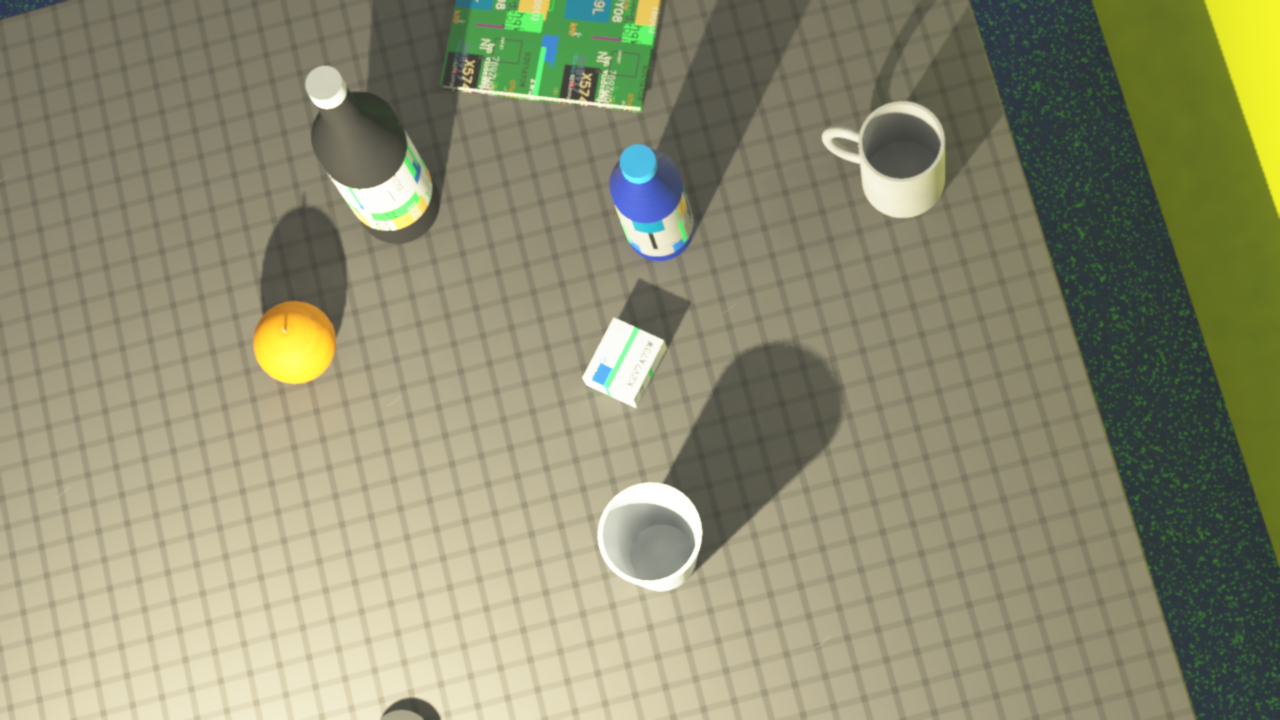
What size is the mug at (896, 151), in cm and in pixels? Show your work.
True span: about 9.8 cm
Opposite edges: (869, 116), (936, 201)
Apparent span = sqrt((936 - 869)^2 + (201 - 116)^2) = 108 px
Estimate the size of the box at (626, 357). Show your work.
True span: about 6.3 cm
Opposite edges: (608, 394), (640, 330)
Apparent span = sqrt((640 - 608)^2 + (394 - 330)^2) = 72 px
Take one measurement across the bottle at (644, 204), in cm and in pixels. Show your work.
True span: about 6.0 cm
Opposite edges: (618, 213), (684, 191)
Apparent span = sqrt((684 - 618)^2 + (213 - 191)^2) = 70 px
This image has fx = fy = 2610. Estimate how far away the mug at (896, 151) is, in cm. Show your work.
Depth = focal length * true span / apparent span = 2610 * 9.8 / 108 = 236.8 cm
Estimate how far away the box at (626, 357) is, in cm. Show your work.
Depth = focal length * true span / apparent span = 2610 * 6.3 / 72 = 228.4 cm
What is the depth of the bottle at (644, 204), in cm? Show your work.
Depth = focal length * true span / apparent span = 2610 * 6.0 / 70 = 223.7 cm
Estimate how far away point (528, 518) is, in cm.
229.5
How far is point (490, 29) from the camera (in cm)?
241.2
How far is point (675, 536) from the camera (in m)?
2.27
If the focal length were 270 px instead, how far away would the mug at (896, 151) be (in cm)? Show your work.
Depth = focal length * true span / apparent span = 270 * 9.8 / 108 = 24.5 cm
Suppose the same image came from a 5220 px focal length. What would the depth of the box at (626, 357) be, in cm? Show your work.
Depth = focal length * true span / apparent span = 5220 * 6.3 / 72 = 456.8 cm
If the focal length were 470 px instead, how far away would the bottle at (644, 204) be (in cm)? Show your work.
Depth = focal length * true span / apparent span = 470 * 6.0 / 70 = 40.3 cm
